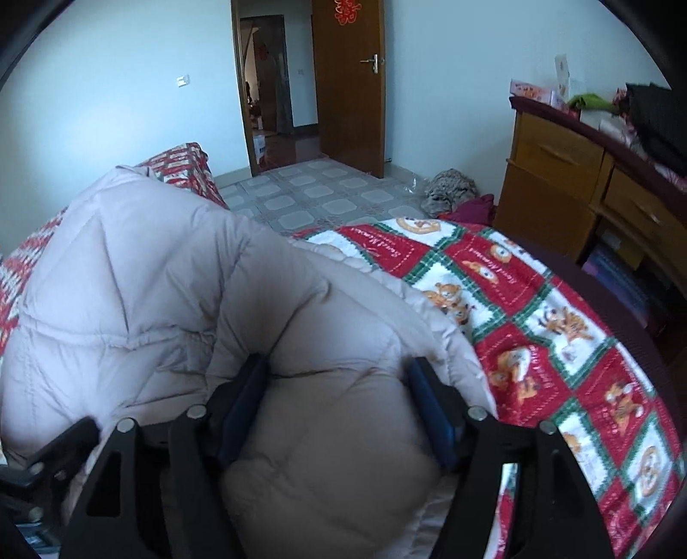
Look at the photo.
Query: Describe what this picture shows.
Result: Black gripper parts hold a puffy, light-coloured quilted item over a bed with a red patterned cover, in a bedroom with an open brown door and a wooden cabinet.
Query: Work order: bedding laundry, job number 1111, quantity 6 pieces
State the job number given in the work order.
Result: Job number 1111
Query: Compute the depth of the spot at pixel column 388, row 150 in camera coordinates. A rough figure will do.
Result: About 1.8 m
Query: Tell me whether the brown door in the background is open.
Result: Yes, the brown door is open.
